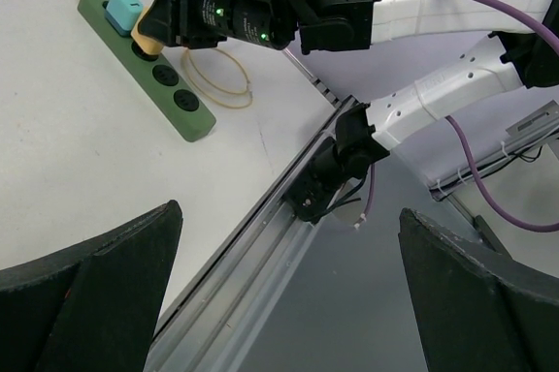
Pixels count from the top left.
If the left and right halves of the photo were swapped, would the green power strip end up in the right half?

yes

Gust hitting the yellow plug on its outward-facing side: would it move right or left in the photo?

right

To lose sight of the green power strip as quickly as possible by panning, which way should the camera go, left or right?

right

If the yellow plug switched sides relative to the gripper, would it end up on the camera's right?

yes

